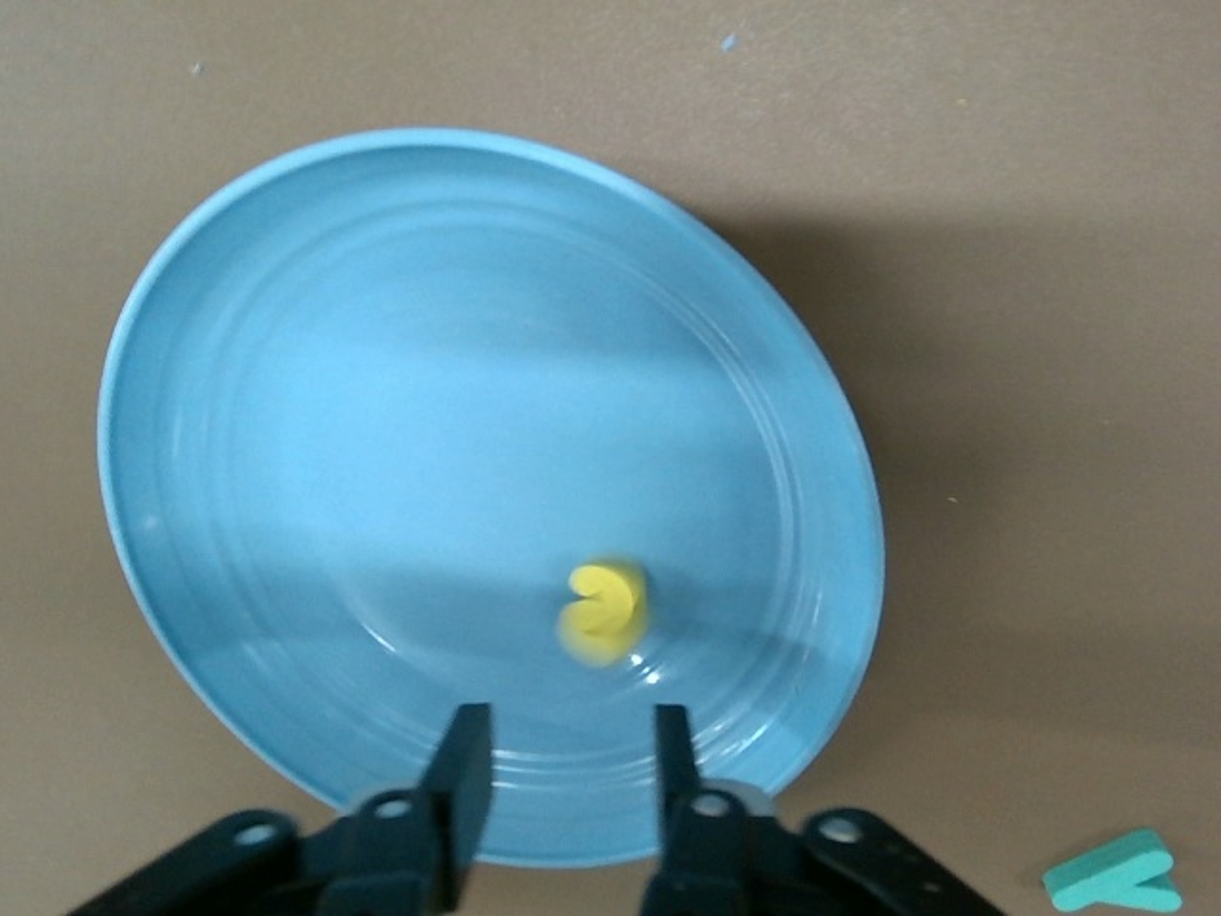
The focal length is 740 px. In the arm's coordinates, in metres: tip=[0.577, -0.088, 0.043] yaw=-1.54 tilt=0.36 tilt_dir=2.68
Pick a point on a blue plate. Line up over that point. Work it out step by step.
Blue plate: pixel (430, 371)
Where the gripper would land: (603, 640)
Offset right in the picture ~ -0.043 m
Offset up in the picture ~ 0.071 m
Picture right, in the arm's axes = (cos(yaw), sin(yaw)) = (cos(-1.54), sin(-1.54)) = (0.031, -1.000)
Picture up, in the arm's axes = (-sin(yaw), cos(yaw)) = (1.000, 0.031)
Move = offset right * picture right + offset up * picture up = -0.043 * (0.031, -1.000) + 0.071 * (1.000, 0.031) = (0.070, 0.045) m
Goal = tip + move = (0.577, -0.088) + (0.070, 0.045) = (0.647, -0.043) m
Length of the move = sqrt(0.070**2 + 0.045**2) = 0.083 m
Lined up to begin with (within 0.02 m)? 0.083 >= 0.02, so no
